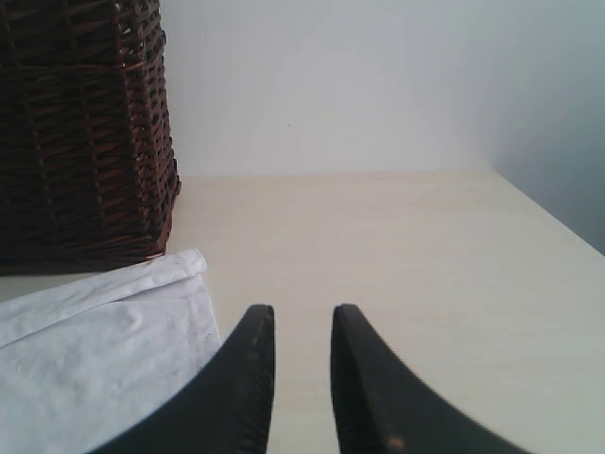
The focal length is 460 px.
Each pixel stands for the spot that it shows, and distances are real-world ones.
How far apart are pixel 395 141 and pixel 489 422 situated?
1.455ft

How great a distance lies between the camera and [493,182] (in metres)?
0.71

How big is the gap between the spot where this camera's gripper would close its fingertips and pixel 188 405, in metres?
0.05

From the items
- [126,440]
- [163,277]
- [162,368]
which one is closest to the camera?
[126,440]

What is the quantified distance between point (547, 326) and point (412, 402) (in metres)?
0.41

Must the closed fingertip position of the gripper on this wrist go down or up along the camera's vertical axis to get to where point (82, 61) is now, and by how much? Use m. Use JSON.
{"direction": "up", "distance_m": 0.152}

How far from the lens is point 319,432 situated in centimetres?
32.1

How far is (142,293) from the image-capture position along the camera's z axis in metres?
0.44

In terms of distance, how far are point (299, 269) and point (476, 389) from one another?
204 mm

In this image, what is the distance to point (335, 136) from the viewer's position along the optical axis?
0.68 metres

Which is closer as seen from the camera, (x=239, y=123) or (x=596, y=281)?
(x=596, y=281)

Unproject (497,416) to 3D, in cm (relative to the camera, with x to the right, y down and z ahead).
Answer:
(14.1, 15.0, 33.8)

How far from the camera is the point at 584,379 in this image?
0.37 m

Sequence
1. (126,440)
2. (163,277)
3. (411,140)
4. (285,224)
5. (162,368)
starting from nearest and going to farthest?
1. (126,440)
2. (162,368)
3. (163,277)
4. (285,224)
5. (411,140)

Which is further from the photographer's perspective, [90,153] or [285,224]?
[285,224]

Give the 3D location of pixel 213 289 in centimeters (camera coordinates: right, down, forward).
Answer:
(-8.5, 7.9, 45.2)

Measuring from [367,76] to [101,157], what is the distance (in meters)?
0.37

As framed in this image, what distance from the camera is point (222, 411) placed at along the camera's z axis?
2.79 inches

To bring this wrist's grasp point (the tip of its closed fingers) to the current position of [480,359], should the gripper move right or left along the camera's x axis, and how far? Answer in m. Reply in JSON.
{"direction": "right", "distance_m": 0.148}

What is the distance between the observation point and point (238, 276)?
47.4 cm

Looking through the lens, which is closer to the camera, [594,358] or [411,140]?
[594,358]

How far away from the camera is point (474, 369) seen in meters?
0.38

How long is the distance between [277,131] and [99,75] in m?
0.31

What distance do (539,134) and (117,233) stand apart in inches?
24.31

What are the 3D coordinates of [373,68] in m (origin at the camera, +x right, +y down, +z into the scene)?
(0.099, -0.190, 0.637)

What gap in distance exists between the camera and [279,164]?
69.6 centimetres

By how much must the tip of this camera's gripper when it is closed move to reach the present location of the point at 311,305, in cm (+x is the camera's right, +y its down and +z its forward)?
(1.0, 6.0, 31.7)
